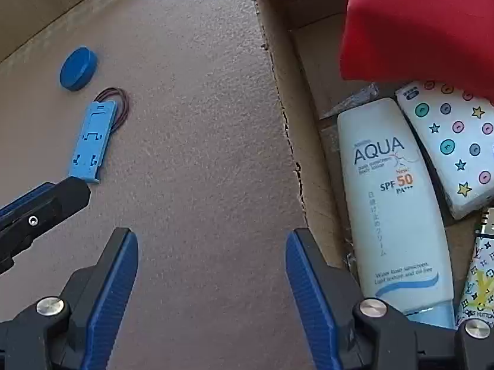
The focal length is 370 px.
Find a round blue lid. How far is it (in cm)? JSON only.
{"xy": [78, 67], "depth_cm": 37.0}
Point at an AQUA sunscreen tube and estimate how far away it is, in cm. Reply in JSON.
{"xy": [392, 211], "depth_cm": 15.7}
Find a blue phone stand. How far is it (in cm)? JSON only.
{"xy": [91, 140], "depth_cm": 32.1}
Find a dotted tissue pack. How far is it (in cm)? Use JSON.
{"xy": [469, 146], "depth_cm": 14.6}
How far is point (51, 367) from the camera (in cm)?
5.9
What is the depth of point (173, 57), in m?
0.318
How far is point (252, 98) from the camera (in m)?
0.262
